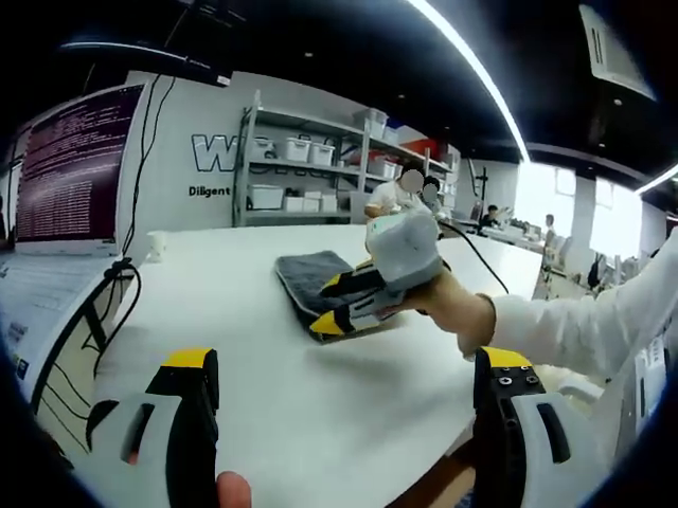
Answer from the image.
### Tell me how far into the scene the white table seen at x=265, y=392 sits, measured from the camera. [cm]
20.4cm.

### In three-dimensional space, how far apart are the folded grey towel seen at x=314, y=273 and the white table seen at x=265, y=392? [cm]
31.9cm.

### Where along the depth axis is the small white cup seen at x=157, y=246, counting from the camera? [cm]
48.1cm.

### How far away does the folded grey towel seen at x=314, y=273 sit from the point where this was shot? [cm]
50.3cm.

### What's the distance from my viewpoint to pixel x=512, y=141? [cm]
368.6cm.

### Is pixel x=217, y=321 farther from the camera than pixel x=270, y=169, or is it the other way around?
Pixel x=270, y=169.

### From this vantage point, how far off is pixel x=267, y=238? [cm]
92.9cm.

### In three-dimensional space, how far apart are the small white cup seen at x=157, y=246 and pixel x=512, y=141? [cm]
614.9cm.

